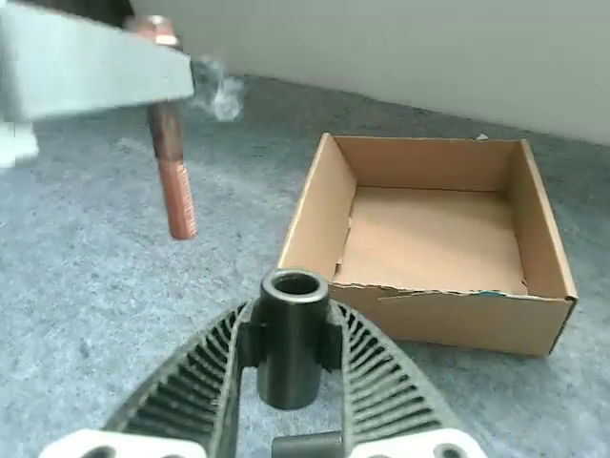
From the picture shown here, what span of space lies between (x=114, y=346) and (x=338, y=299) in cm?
15.3

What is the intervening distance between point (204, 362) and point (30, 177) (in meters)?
0.454

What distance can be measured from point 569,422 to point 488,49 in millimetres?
322

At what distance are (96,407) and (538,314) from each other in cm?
24.6

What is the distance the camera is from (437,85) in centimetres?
45.0

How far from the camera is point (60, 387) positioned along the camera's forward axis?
0.850ft

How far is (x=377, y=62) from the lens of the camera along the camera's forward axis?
47.3 cm

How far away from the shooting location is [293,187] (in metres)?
0.389

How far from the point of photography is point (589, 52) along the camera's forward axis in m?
0.354

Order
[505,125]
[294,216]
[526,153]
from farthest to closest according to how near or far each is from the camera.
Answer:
1. [505,125]
2. [526,153]
3. [294,216]

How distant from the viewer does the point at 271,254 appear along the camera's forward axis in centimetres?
32.7

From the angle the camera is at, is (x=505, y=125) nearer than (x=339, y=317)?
No

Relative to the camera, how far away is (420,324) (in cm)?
24.1

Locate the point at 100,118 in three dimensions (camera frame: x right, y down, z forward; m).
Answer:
(-0.268, -0.137, 0.536)

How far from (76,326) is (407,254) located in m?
0.234

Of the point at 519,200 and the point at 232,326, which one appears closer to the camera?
the point at 232,326

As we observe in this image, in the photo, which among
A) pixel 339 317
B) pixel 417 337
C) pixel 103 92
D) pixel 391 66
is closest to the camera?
pixel 103 92

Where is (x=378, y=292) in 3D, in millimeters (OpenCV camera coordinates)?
(33, 33, 227)

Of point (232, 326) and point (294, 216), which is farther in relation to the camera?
point (294, 216)

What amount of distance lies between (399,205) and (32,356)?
280mm

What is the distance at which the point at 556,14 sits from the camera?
1.152ft

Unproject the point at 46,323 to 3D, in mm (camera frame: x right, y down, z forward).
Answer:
(-187, 65, 298)

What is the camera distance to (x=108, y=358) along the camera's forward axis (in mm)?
272
